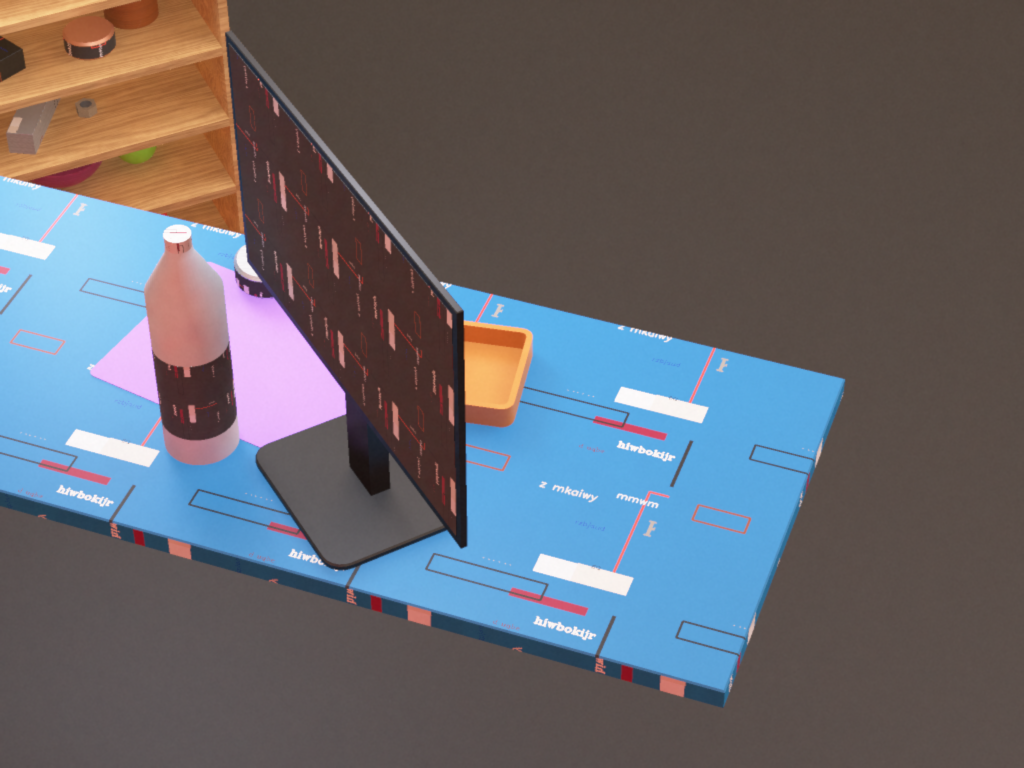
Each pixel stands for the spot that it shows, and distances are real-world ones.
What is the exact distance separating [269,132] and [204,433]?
0.381 metres

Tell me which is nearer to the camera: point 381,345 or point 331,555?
point 381,345

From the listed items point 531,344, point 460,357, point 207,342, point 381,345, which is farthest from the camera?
point 531,344

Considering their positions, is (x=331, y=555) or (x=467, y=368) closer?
(x=331, y=555)

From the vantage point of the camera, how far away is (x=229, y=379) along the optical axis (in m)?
2.709

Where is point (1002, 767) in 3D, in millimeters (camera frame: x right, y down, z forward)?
(704, 551, 3417)

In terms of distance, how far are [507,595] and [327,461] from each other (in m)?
0.287

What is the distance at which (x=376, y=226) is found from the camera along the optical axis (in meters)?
2.354

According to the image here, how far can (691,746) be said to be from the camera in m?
3.443

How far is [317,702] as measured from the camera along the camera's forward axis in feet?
11.488

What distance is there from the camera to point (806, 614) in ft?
11.905

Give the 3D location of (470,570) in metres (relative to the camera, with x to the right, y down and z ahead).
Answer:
(-0.046, 0.207, 2.642)

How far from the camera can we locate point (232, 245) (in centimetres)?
305.2

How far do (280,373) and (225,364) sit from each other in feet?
0.634

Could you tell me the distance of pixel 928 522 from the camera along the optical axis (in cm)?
377.0

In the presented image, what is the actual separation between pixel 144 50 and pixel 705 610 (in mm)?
1753

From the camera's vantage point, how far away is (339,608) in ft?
11.929

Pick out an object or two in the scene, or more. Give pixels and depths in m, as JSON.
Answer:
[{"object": "monitor", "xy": [357, 337], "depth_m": 2.526}]
